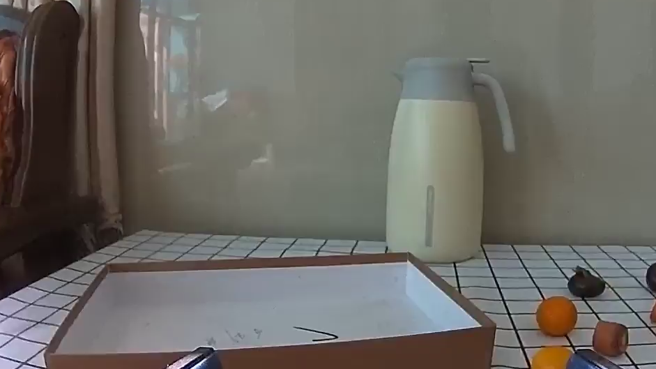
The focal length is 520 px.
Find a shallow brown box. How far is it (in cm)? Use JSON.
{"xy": [332, 326], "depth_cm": 48.7}
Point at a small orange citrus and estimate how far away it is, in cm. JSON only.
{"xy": [548, 363], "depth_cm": 37.3}
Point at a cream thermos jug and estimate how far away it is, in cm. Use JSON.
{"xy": [436, 169], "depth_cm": 67.5}
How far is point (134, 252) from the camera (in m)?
0.705
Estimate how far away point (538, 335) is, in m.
0.479
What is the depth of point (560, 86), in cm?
78.1
